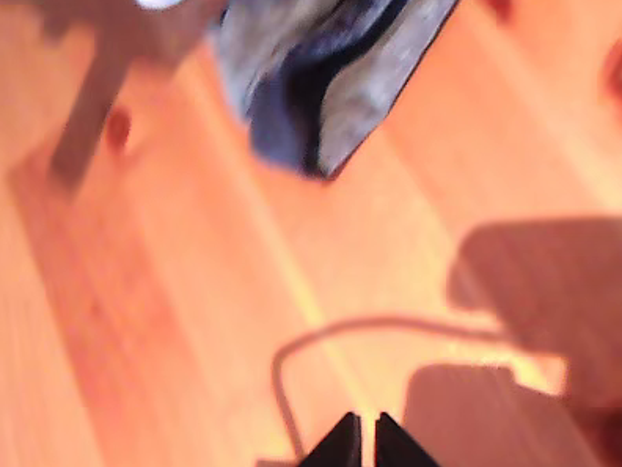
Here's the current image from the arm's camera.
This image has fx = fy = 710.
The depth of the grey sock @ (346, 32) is 23.6 cm.
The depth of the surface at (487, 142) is 21.4 cm.
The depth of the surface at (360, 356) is 21.4 cm.
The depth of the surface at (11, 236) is 29.5 cm.
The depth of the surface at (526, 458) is 18.4 cm.
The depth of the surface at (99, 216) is 27.7 cm.
